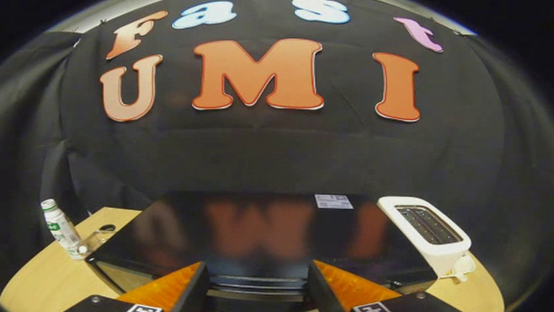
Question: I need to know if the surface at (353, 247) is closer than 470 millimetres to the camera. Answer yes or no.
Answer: Yes

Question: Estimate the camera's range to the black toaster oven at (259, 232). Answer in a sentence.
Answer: It's about 235 millimetres away.

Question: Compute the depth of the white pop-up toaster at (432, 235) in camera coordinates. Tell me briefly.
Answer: 300 millimetres, roughly.

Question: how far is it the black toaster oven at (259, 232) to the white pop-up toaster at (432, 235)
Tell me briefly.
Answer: 322 millimetres

